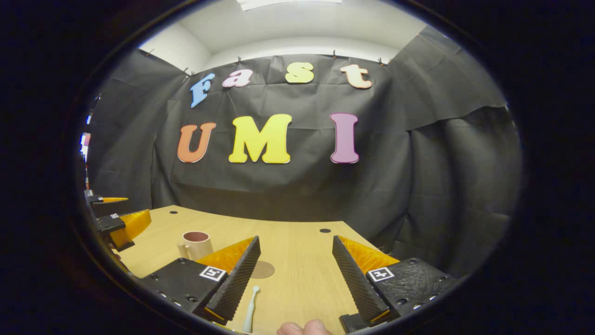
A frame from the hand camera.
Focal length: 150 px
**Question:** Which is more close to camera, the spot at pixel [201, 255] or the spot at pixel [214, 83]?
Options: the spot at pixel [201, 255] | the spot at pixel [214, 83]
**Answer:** the spot at pixel [201, 255]

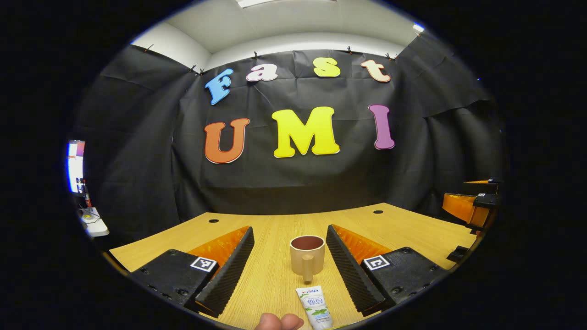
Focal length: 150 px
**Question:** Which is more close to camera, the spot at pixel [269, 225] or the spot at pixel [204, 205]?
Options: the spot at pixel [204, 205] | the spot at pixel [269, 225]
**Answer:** the spot at pixel [269, 225]

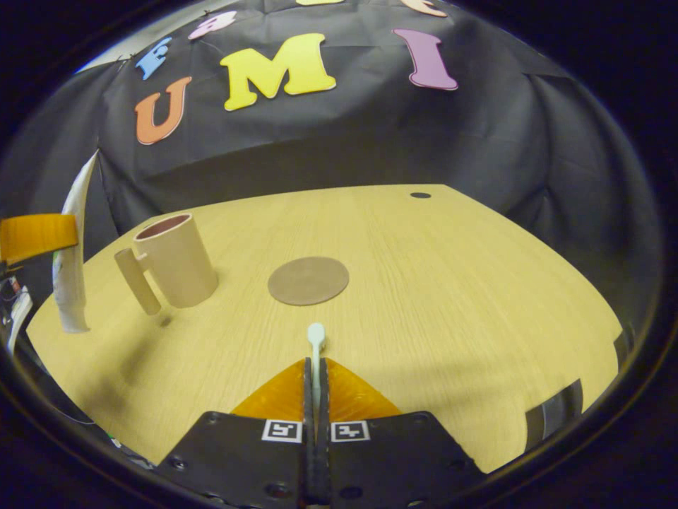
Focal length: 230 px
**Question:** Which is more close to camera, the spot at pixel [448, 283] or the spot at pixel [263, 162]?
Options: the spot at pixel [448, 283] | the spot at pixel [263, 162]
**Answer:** the spot at pixel [448, 283]

